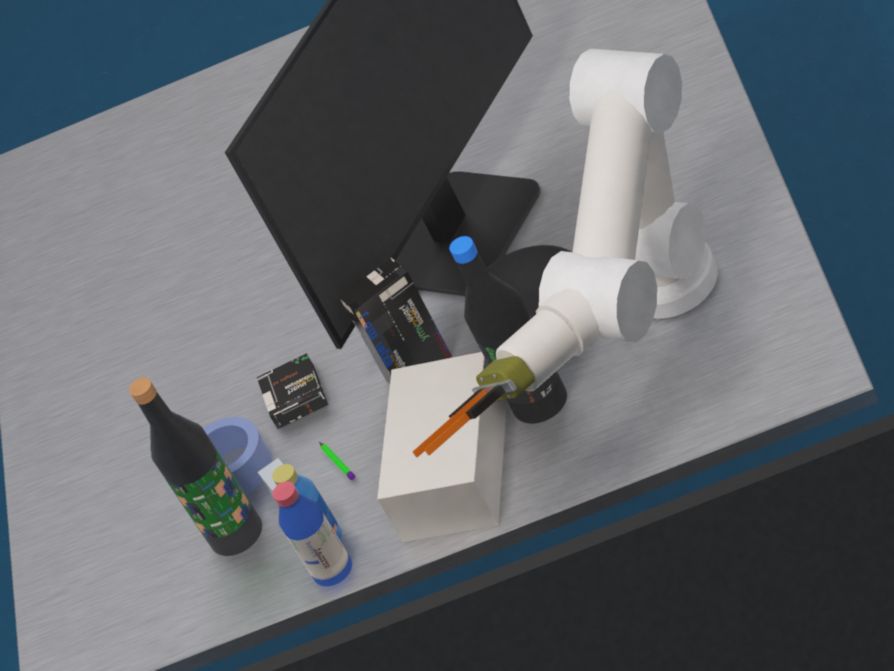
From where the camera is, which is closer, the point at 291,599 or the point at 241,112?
the point at 291,599

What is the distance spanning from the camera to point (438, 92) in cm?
371.5

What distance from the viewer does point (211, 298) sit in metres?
3.918

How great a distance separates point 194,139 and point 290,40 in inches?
9.17

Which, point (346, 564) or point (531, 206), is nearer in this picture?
point (346, 564)

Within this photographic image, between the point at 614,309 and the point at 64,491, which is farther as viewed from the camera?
the point at 64,491

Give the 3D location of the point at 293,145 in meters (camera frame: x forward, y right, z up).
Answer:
(3.455, -0.195, 0.242)

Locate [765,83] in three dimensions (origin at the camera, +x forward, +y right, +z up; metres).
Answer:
(4.942, 0.581, 0.460)

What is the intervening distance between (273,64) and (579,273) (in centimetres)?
114.7

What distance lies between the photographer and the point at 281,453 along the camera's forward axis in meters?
3.650

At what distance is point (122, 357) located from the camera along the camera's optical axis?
3.900m

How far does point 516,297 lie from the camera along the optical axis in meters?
3.406

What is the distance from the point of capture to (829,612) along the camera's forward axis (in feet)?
10.109

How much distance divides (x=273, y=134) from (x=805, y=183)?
156.2 cm

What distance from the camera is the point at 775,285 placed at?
3533 mm

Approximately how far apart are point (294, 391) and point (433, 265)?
27.5 cm

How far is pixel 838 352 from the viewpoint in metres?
3.416

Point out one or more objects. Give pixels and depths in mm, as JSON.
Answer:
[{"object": "bottle", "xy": [198, 475], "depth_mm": 3447}]
